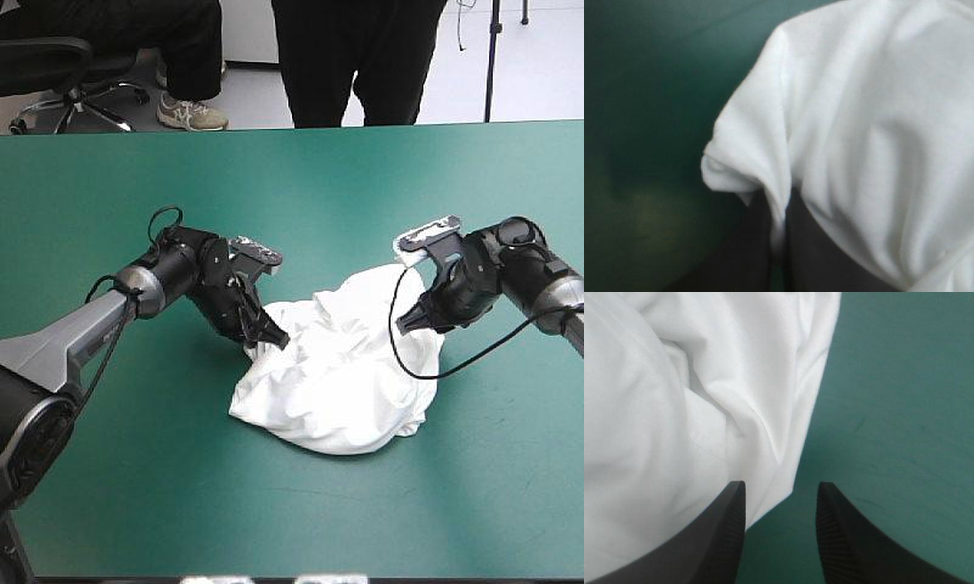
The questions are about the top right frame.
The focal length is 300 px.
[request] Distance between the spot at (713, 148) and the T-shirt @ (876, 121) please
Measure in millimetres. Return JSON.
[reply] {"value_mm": 59}
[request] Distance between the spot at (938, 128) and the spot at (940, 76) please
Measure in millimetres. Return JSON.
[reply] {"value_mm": 19}
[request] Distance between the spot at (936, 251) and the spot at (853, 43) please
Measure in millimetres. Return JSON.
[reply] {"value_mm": 83}
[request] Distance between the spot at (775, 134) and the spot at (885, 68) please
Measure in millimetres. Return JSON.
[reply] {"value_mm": 47}
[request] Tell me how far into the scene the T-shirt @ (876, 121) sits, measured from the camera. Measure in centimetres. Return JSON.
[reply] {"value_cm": 11.0}
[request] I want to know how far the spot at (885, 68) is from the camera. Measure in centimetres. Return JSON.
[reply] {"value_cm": 11.1}
